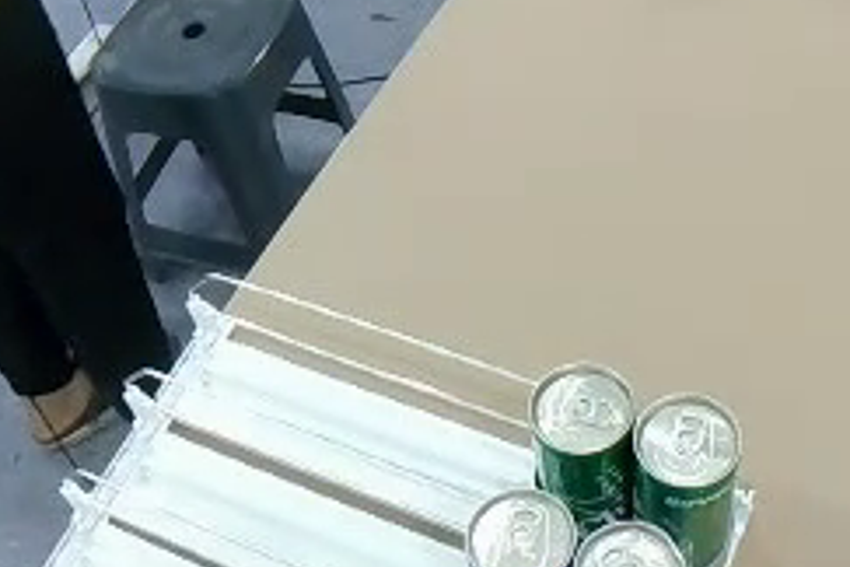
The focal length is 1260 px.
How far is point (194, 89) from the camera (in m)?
1.63
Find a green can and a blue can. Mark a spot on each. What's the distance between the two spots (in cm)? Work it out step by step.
Green can: pixel (683, 439), depth: about 59.8 cm
Blue can: pixel (519, 544), depth: about 57.7 cm
Difference across the image: about 9.2 cm
Depth difference = 59.8 - 57.7 = 2.1 cm
Straight-line distance = sqrt(difference across the image^2 + depth difference^2) = sqrt(9.2^2 + 2.1^2) = 9.4 cm
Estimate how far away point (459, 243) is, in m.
0.84
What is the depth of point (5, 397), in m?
1.91
